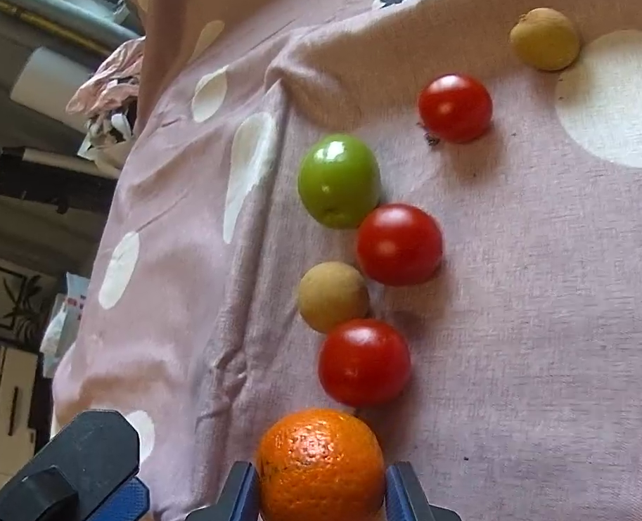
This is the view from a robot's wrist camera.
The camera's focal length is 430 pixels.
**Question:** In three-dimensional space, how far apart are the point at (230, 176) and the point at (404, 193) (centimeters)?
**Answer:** 11.7

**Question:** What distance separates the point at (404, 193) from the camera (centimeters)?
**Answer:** 17.1

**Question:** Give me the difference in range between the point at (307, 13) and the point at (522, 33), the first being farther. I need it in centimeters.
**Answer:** 18.1

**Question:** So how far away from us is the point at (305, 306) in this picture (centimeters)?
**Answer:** 15.3

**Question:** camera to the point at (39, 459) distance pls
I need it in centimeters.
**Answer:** 7.2

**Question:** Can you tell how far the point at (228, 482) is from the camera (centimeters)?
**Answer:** 9.6

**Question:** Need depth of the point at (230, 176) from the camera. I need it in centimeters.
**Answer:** 24.8

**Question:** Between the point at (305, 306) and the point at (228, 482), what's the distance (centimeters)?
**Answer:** 7.1

